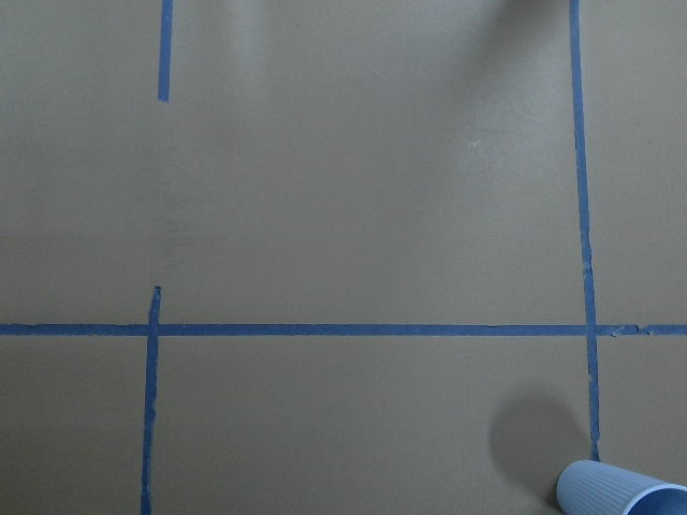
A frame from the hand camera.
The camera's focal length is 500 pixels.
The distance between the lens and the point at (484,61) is 487 mm.
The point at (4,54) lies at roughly 444 mm from the camera.
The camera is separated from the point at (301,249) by 452 mm.
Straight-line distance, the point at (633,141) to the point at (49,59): 557 mm.
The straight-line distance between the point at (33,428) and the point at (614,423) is 513 mm.
